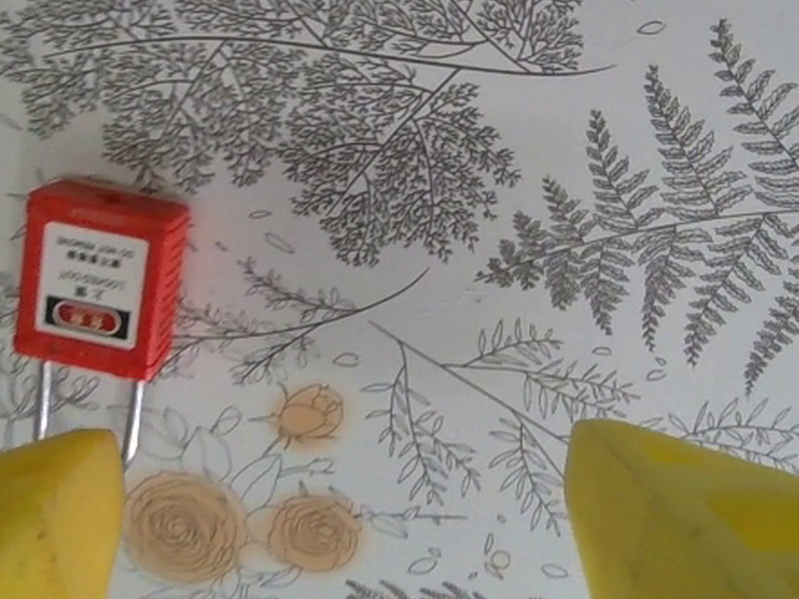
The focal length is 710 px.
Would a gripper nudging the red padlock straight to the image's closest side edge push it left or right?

Left.

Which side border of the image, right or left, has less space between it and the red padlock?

Left.

